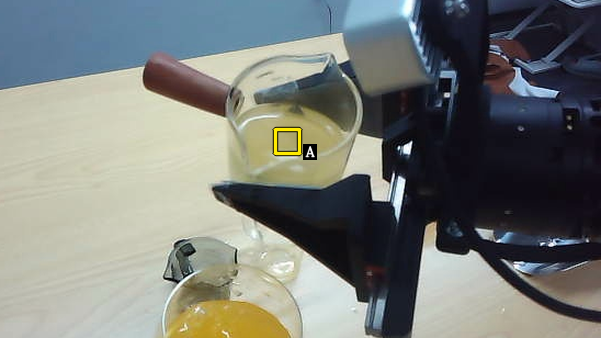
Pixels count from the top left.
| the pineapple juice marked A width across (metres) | 0.05 |
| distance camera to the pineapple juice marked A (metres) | 0.22 |
